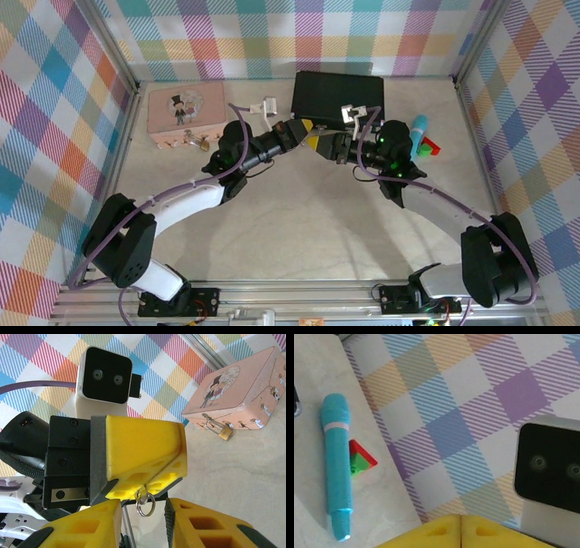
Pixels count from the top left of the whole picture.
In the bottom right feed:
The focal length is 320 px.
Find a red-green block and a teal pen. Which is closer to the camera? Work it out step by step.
Red-green block: at (361, 459), depth ≈ 51.6 cm
Teal pen: at (337, 465), depth ≈ 46.3 cm
Compare the depths: 46.3 < 51.6
Answer: teal pen
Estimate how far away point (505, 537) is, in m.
0.076
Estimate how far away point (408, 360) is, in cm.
74.3
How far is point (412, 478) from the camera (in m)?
0.730
